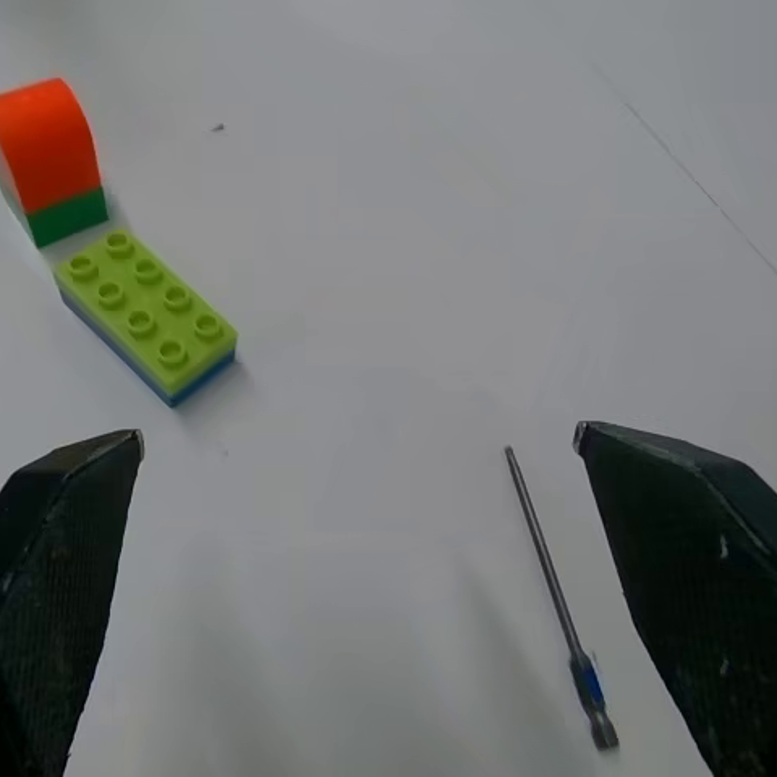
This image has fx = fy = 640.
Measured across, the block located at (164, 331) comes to 1.3 in.
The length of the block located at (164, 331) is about 2.5 in.
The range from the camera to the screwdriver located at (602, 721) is 7.4 in.
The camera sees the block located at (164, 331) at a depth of 8.6 in.
